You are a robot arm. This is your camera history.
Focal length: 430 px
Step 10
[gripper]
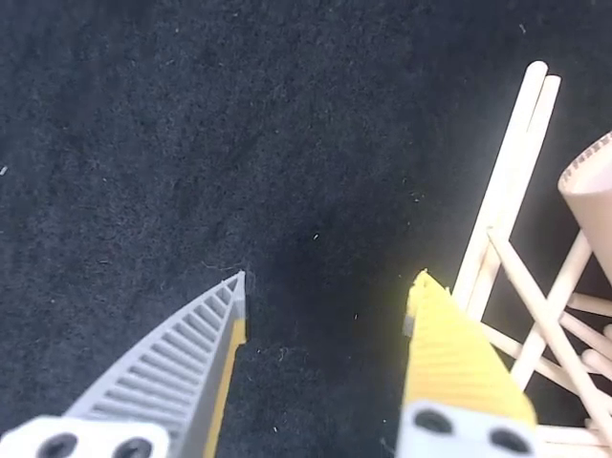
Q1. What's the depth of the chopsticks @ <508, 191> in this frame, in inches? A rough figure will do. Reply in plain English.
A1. I'd say 6 inches.

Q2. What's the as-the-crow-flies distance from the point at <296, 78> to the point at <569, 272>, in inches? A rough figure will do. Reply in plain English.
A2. Roughly 4 inches.

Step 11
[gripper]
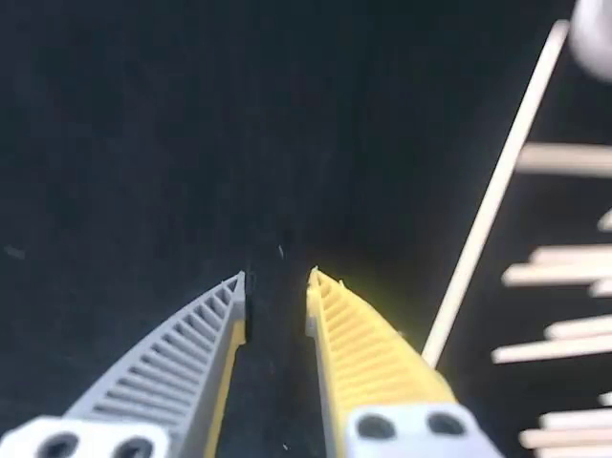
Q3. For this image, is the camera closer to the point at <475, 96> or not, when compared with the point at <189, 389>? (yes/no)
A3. no

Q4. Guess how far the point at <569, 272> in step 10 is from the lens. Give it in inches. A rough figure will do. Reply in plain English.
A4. 5 inches.

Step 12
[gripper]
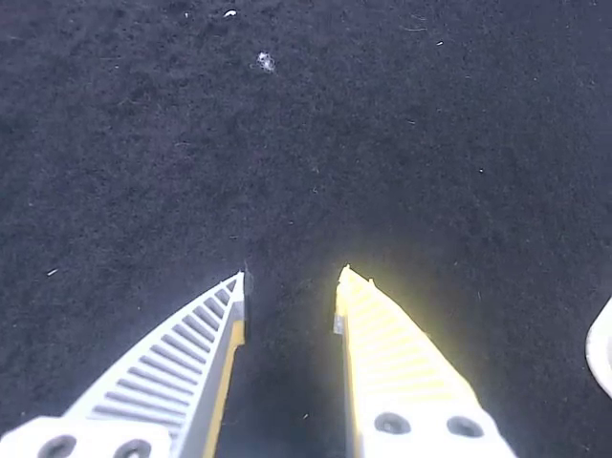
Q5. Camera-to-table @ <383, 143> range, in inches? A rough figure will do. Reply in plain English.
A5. Its depth is about 8 inches.

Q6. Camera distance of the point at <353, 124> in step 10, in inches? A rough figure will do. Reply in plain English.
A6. 5 inches from the camera.

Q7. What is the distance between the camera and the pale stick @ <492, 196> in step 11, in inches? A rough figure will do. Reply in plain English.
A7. 6 inches, roughly.

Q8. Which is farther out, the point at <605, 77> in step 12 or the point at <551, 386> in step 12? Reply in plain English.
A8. Probably the point at <605, 77> in step 12.

